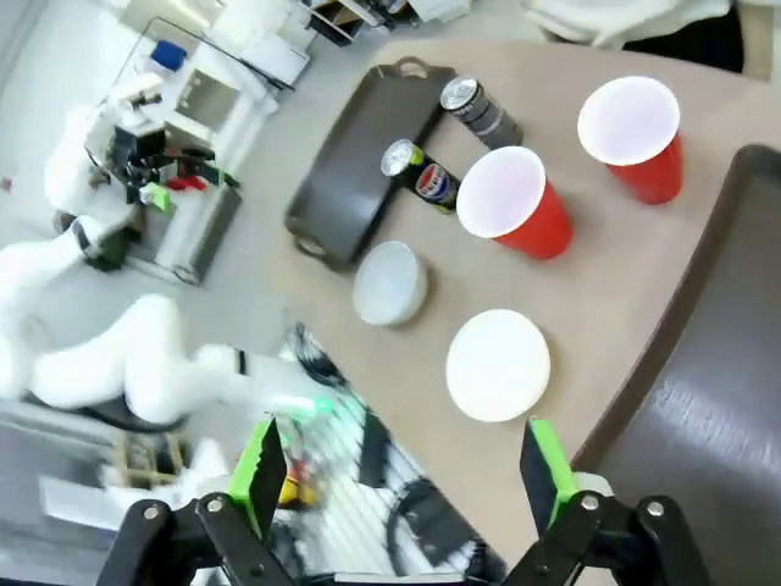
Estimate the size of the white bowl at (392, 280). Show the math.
True size ≈ 11.4 cm
Edges: (371, 324), (409, 248)
Size in the image = √((409 − 371)² + (324 − 248)²) = 85 px
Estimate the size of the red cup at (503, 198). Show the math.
True size ≈ 11.5 cm
Edges: (483, 157), (533, 257)
Size in the image = √((533 − 483)² + (257 − 157)²) = 112 px
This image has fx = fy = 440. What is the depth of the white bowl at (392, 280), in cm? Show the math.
Distance = focal length × true size ÷ size in the image = 440 × 11.4 ÷ 85 = 59.0 cm
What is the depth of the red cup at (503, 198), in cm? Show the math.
Distance = focal length × true size ÷ size in the image = 440 × 11.5 ÷ 112 = 45.2 cm
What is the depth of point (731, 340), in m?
0.305
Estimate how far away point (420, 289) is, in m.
0.567
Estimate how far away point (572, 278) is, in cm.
44.1
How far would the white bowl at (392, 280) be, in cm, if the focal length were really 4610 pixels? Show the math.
Distance = focal length × true size ÷ size in the image = 4610 × 11.4 ÷ 85 = 618.3 cm
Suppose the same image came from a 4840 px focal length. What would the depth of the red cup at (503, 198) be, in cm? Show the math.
Distance = focal length × true size ÷ size in the image = 4840 × 11.5 ÷ 112 = 497.0 cm
